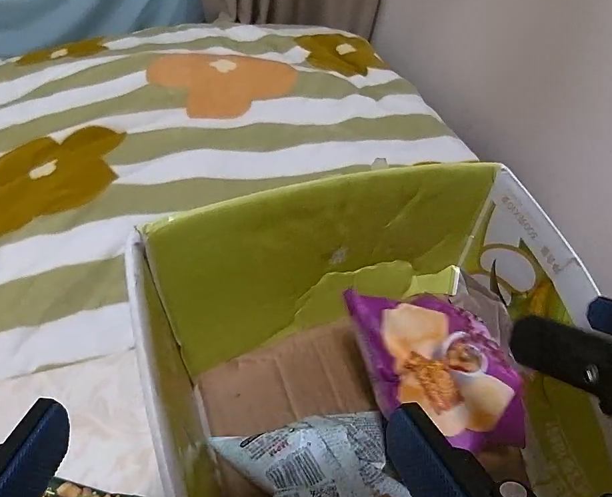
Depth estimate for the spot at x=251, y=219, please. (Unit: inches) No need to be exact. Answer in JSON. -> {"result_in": 8}
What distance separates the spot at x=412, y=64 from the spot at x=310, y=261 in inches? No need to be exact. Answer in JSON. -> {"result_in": 41}
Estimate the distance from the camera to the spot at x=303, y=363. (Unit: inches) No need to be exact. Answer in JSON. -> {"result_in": 11}
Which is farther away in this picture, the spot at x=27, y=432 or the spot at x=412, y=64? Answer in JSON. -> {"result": "spot at x=412, y=64"}
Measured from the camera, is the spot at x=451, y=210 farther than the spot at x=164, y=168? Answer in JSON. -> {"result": false}
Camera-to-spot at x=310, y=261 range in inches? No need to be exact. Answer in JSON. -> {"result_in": 10}
